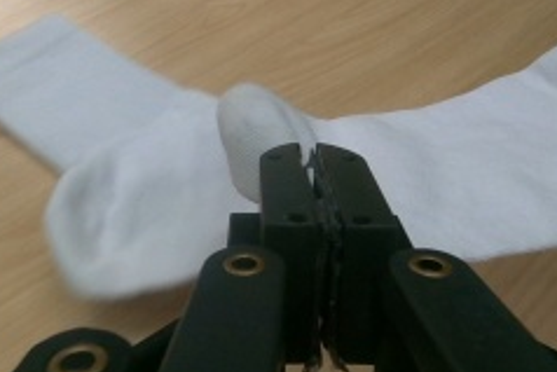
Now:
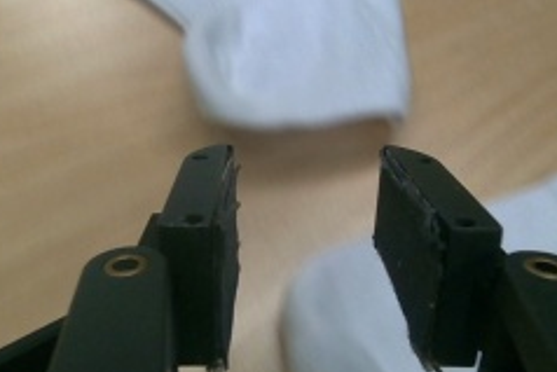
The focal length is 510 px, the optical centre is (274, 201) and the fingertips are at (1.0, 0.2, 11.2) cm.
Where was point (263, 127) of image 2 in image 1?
[122, 295]
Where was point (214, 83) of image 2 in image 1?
[74, 252]
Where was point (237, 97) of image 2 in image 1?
[101, 263]
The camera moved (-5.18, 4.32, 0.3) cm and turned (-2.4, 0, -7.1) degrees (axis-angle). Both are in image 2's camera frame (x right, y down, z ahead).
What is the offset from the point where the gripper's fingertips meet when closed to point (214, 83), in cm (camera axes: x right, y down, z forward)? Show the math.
In image 1: (74, 252)
Lens distortion: small
Without the rotation = (74, 252) rotated by (2.4, 0, 7.1) degrees = (71, 206)
Parallax in x = 71 - 214 = -143 px
Pixels from centre = 71 - 274 = -203 px
Depth = (focal length * move right - pixels from centre * move ahead) / parallax = (510 * (-5.18) - (-203) * 0.3) / (-143) = (-2641.8 - (-60.9)) / (-143) = -2580.9 / (-143) = 18.0 cm
Right of the camera = (x - centre x) * depth / focal length = (214 - 274) * 18.0 / 510 = -2.1 cm
Down from the camera = (y - centre y) * depth / focal length = (83 - 201) * 18.0 / 510 = -4.2 cm
From the fingertips = (right, down, depth) - fingertips = (-2.1, -4.2, 18.0) - (1.0, 0.2, 11.2) = (-3.1, -4.4, 6.8) cm
Would closing now pinch that exact spot? no
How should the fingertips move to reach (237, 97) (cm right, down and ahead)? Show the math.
In image 1: (101, 263)
Lens distortion: small
Without the rotation = (101, 263) rotated by (2.4, 0, 7.1) degrees = (97, 220)
Parallax in x = 97 - 237 = -140 px
Pixels from centre = 97 - 274 = -177 px
Depth = (focal length * move right - pixels from centre * move ahead) / parallax = (510 * (-5.18) - (-177) * 0.3) / (-140) = (-2641.8 - (-53.1)) / (-140) = -2588.7 / (-140) = 18.5 cm
Right of the camera = (x - centre x) * depth / focal length = (237 - 274) * 18.5 / 510 = -1.3 cm
Down from the camera = (y - centre y) * depth / focal length = (97 - 201) * 18.5 / 510 = -3.8 cm
From the fingertips = (right, down, depth) - fingertips = (-1.3, -3.8, 18.5) - (1.0, 0.2, 11.2) = (-2.3, -4.0, 7.3) cm
Would closing now pinch that exact spot? no
